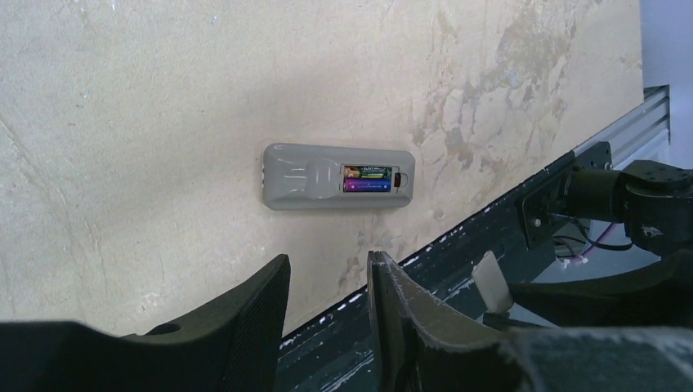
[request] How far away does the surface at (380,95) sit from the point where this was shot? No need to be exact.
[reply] ~30 centimetres
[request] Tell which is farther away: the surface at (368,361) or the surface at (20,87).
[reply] the surface at (368,361)
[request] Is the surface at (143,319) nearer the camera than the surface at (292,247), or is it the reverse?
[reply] the surface at (143,319)
